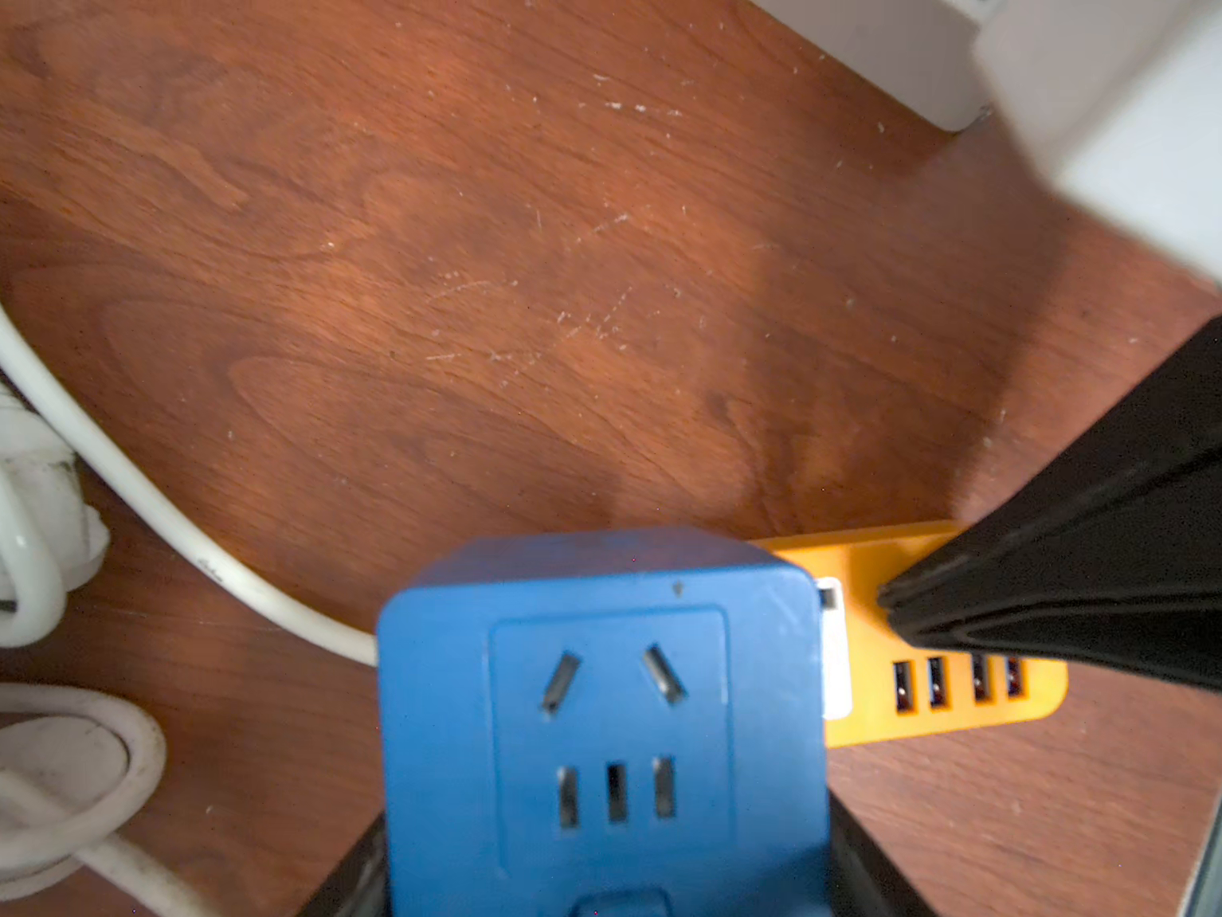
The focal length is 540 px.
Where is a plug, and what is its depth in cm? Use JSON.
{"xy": [602, 679], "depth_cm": 7.1}
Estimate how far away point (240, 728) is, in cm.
15.7
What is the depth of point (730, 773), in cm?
7.2
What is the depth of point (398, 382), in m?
0.16
